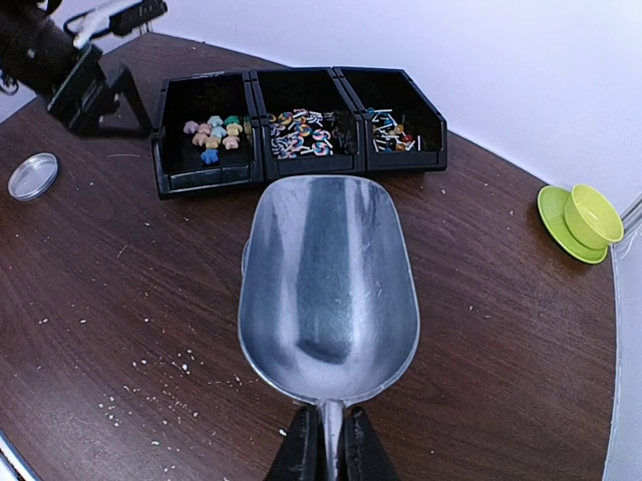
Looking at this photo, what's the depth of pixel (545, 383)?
30.1 centimetres

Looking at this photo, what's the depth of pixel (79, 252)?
31.6 centimetres

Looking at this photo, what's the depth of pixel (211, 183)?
35.6 centimetres

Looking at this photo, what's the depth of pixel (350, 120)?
39.9 centimetres

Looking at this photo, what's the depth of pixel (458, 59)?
46.7 centimetres

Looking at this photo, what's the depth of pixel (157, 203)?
37.0 centimetres

